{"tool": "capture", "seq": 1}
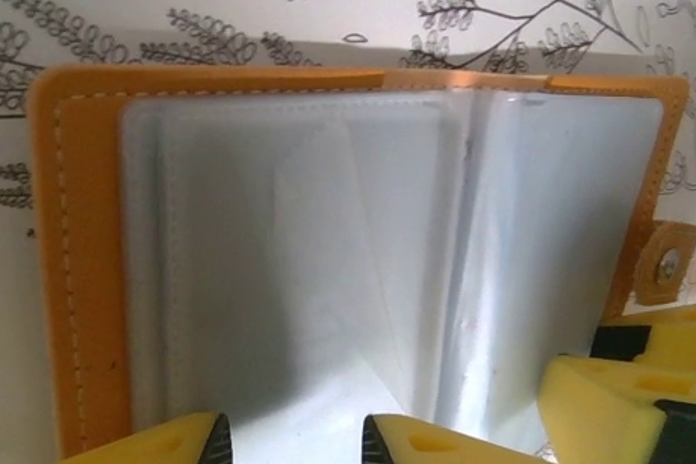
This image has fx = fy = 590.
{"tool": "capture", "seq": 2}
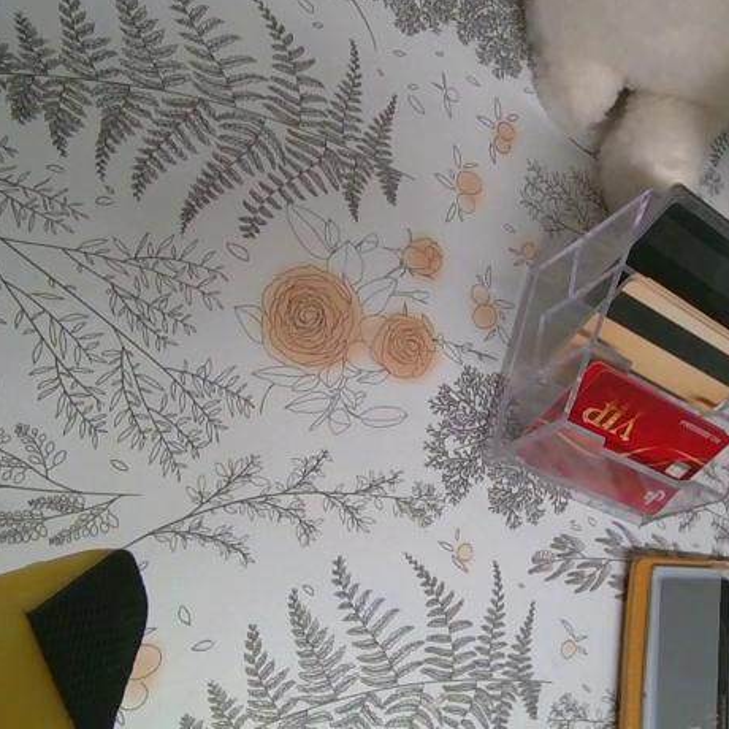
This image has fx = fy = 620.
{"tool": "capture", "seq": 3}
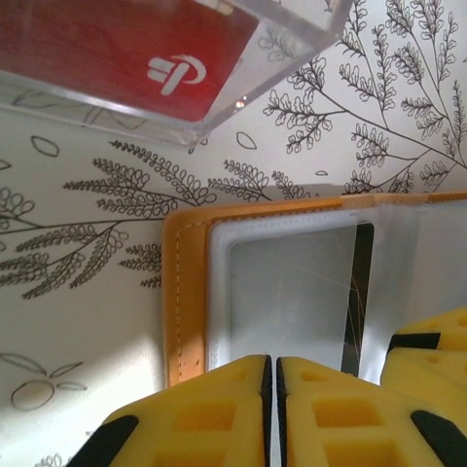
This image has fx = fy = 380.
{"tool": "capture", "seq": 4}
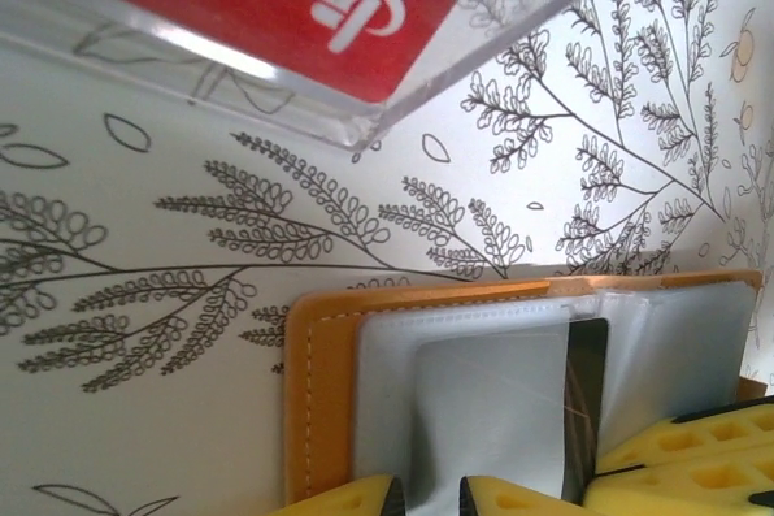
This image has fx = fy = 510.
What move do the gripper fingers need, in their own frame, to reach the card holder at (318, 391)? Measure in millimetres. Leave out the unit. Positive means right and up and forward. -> (-18, 24, 0)
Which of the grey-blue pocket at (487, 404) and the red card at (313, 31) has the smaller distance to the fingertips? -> grey-blue pocket
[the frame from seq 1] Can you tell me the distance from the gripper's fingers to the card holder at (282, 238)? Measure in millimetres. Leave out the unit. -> 32
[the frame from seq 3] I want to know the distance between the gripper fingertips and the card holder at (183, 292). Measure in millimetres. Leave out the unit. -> 31
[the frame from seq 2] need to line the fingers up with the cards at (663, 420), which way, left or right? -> right
